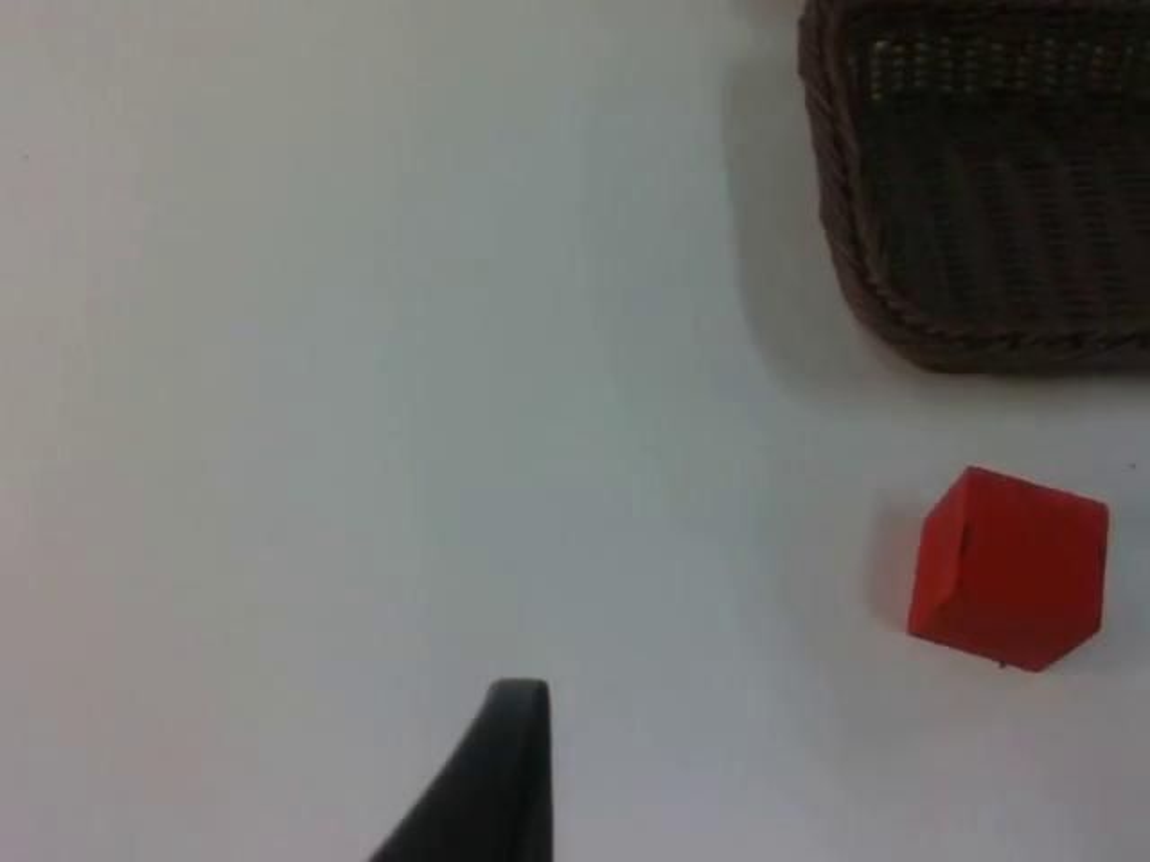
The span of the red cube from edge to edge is 67 mm.
